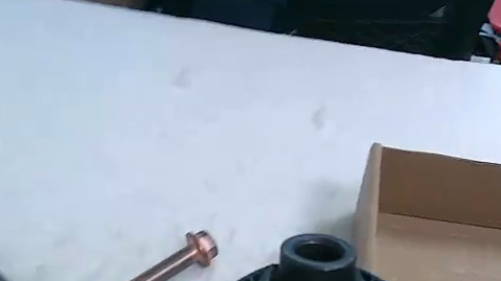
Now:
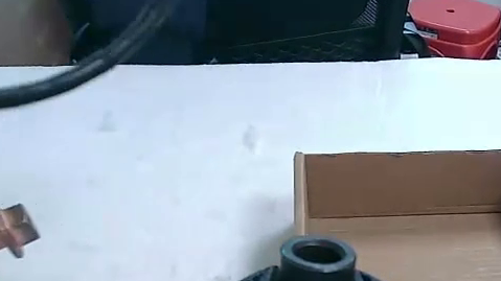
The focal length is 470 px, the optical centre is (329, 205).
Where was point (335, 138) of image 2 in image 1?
[404, 132]
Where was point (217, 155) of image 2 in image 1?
[286, 128]
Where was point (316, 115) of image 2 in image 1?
[388, 105]
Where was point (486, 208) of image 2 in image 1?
out of view
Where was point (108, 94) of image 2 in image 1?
[189, 49]
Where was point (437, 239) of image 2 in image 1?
[495, 253]
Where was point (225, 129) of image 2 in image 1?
[297, 104]
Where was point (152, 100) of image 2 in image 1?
[230, 63]
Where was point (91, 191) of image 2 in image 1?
[164, 143]
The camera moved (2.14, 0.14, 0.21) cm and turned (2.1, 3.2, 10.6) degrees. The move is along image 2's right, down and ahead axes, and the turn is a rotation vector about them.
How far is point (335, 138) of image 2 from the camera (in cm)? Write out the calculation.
In image 1: (404, 132)
Lens distortion: small
Corrected for the turn = (404, 132) rotated by (-2.1, -3.2, -10.6) degrees = (364, 140)
Parallax in x = 364 - 335 = 29 px
Pixels from centre = 364 - 329 = 35 px
Depth = (focal length × move right - pixels from centre × move ahead) / parallax = (470 × 2.14 - 35 × 0.21) / 29 = (1005.8 - 7.35) / 29 = 998.45 / 29 = 34.4 cm
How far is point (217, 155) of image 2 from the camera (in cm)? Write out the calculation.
In image 1: (286, 128)
Lens distortion: small
Corrected for the turn = (286, 128) rotated by (-2.1, -3.2, -10.6) degrees = (248, 157)
Parallax in x = 248 - 217 = 31 px
Pixels from centre = 248 - 329 = -81 px
Depth = (focal length × move right - pixels from centre × move ahead) / parallax = (470 × 2.14 - (-81) × 0.21) / 31 = (1005.8 - (-17.01)) / 31 = 1022.81 / 31 = 33.0 cm
